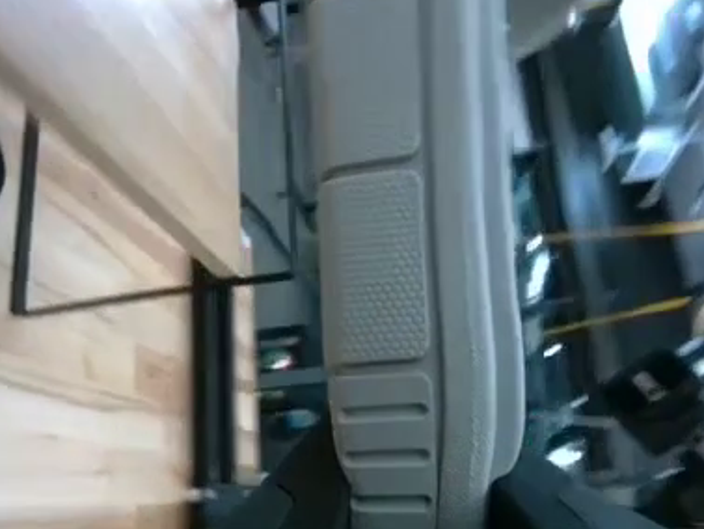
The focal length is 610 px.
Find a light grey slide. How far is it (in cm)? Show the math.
Pixel: (406, 38)
Opposite edges: (323, 319), (516, 310)
Span in the image = sqrt((516 - 323)^2 + (319 - 310)^2) = 193 px
Actual span: about 2.4 cm
Distance from the camera = focal length * actual span / span in the image = 610 * 2.4 / 193 = 7.6 cm
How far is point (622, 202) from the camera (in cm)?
456.9
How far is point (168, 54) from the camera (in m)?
0.28
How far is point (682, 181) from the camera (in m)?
4.20
